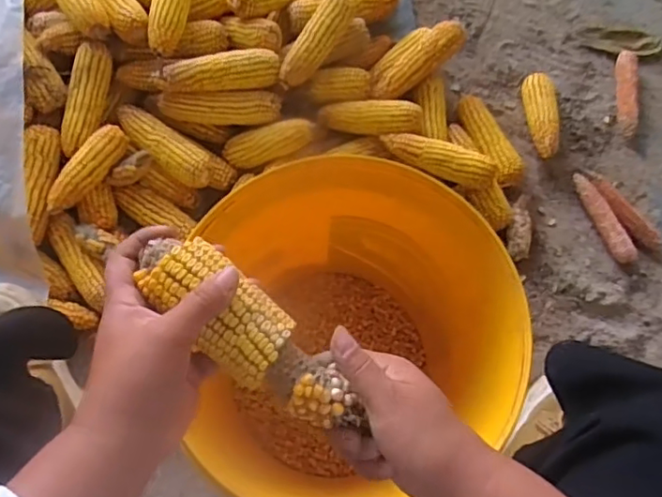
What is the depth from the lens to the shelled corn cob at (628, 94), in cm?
93.7
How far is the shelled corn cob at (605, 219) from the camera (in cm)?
87.0
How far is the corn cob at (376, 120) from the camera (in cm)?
84.1
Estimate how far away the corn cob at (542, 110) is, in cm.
92.0
